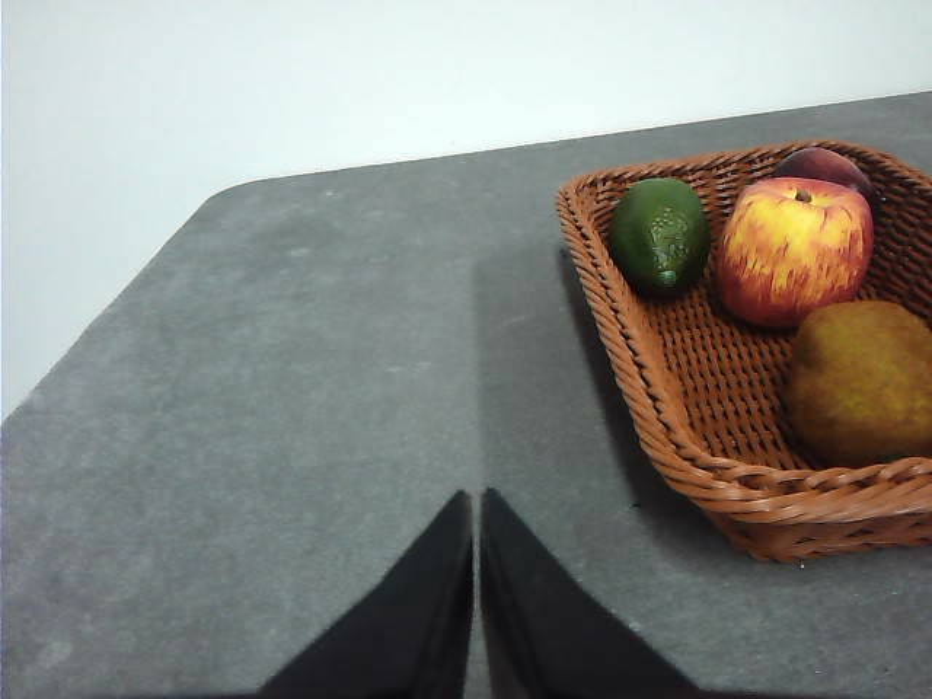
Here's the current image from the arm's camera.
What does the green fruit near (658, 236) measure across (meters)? 0.054 m.
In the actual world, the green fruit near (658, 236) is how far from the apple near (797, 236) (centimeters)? 7.2 cm.
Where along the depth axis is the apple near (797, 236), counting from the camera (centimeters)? 30.2 cm.
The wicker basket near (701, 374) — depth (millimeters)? 319 mm.
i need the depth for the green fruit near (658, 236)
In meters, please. 0.355 m.
